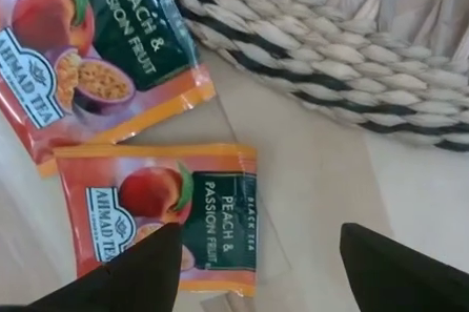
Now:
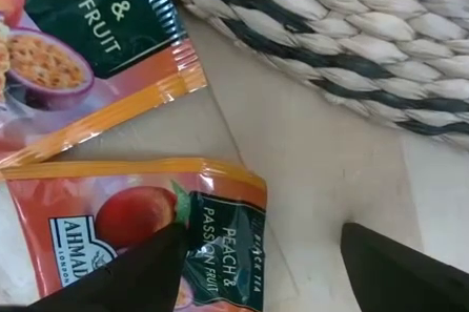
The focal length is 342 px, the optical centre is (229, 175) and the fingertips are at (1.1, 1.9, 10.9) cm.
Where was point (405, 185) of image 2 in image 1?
[371, 172]
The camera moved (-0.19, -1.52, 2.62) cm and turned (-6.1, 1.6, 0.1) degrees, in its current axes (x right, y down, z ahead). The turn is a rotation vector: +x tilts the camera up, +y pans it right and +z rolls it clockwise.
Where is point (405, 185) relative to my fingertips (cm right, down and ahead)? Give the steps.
In image 1: (371, 172)
Lens distortion: small
With the camera's turn undone = (371, 172) rotated by (6.1, -1.6, -0.1) degrees = (361, 135)
Disparity in y = 135 − 185 = -50 px
Pixels from centre = 135 − 175 = -40 px
Depth = (focal length × move down − pixels from centre × move ahead) ÷ disparity = (342 × (-1.52) − (-40) × 2.62) ÷ (-50) = (-519.84 − (-104.8)) ÷ (-50) = -415.04 ÷ (-50) = 8.3 cm
Right of the camera = (x − centre x) × depth ÷ focal length = (405 − 229) × 8.3 ÷ 342 = 4.3 cm
Down from the camera = (y − centre y) × depth ÷ focal length = (185 − 175) × 8.3 ÷ 342 = 0.2 cm
From the fingertips = (right, down, depth) − fingertips = (4.3, 0.2, 8.3) − (1.1, 1.9, 10.9) = (3.2, -1.7, -2.6) cm
Would closing now pinch that exact spot? no
